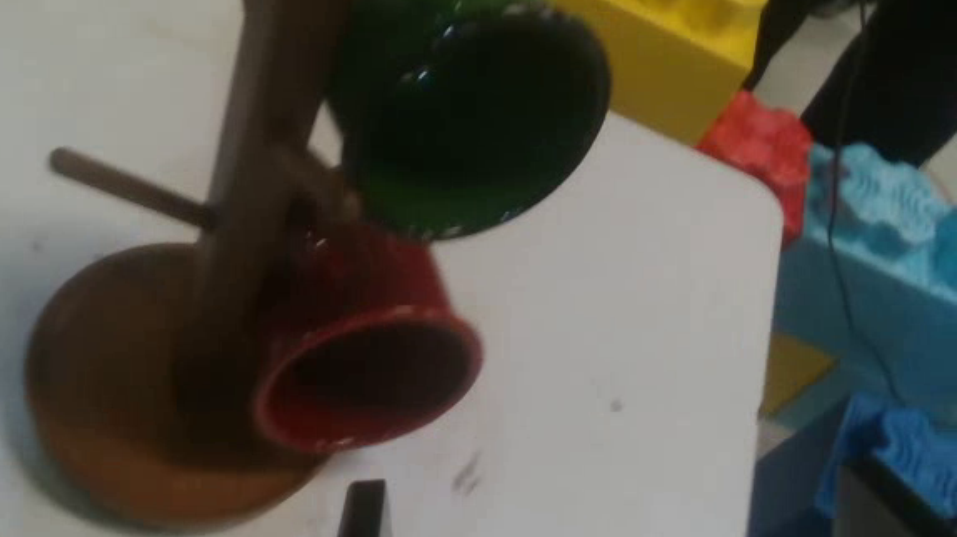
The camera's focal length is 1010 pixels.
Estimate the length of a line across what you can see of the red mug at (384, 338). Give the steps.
Physical size ≈ 8.8 cm
Endpoints: (259, 338), (479, 338)
Size in pixels = 479 - 259 = 220 px
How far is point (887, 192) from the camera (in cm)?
109.5
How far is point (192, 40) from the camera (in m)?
0.609
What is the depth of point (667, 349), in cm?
59.7
